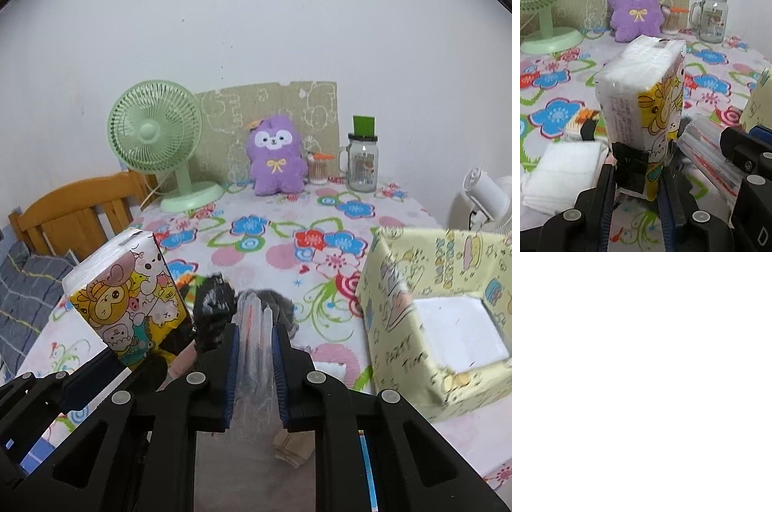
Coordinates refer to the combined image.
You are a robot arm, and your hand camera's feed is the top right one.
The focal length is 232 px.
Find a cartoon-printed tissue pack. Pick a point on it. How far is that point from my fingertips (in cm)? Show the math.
Where the fingertips would meet: pixel (633, 171), depth ~ 13.1 cm
Cartoon-printed tissue pack: pixel (645, 105), depth ~ 7.9 cm
Forward = object depth - fingertip depth = 7.9 - 13.1 = -5.2 cm
Right of the fingertips ~ 0.4 cm
Down from the fingertips ~ -3.7 cm
Straight-line distance = sqrt(forward**2 + right**2 + down**2) = sqrt((-5.2)**2 + 0.4**2 + (-3.7)**2) = 6.4 cm
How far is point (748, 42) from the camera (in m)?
0.754
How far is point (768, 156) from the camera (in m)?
0.087
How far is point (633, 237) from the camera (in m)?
0.184
